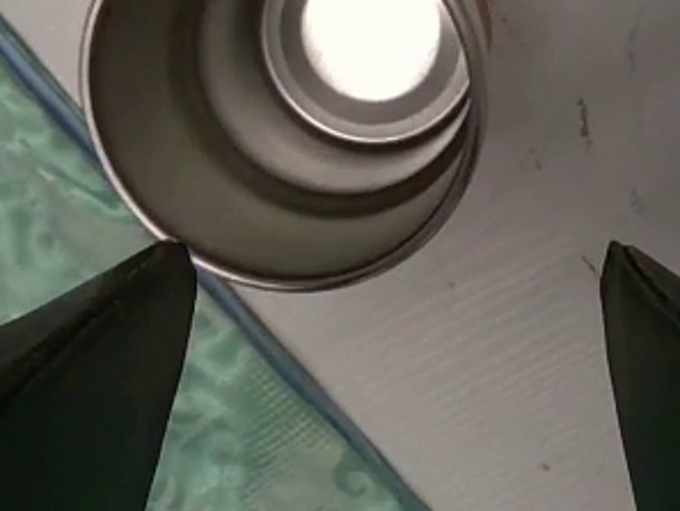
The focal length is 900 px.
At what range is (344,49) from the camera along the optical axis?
24.5 cm

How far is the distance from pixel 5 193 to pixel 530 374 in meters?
0.168

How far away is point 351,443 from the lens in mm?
288

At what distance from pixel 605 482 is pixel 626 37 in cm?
13.7

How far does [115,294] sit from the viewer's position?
12.2cm

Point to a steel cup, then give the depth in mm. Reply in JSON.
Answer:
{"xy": [285, 85], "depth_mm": 253}

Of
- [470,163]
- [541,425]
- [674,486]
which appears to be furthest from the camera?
[541,425]

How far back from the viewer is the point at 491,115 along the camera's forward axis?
242 millimetres

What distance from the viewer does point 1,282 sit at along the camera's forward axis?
0.295m

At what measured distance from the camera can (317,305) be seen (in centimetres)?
27.7

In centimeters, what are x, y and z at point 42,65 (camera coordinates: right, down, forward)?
(-8.7, -5.6, 26.8)

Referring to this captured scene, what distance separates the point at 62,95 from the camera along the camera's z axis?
0.268m

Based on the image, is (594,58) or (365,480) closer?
(594,58)

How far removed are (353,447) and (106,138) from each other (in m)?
0.145

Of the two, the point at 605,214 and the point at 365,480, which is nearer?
the point at 605,214

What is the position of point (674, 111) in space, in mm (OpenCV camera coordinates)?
(89, -38, 229)

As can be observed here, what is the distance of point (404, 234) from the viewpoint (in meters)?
0.181

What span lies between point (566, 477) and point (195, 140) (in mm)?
157
